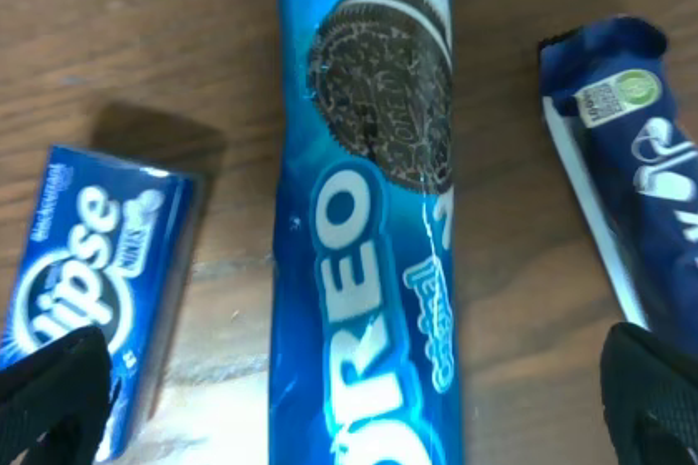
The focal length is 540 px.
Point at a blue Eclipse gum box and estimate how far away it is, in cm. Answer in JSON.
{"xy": [110, 234], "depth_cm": 13.9}
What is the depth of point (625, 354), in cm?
8.3
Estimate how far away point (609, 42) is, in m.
0.139
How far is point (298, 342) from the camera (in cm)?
11.5
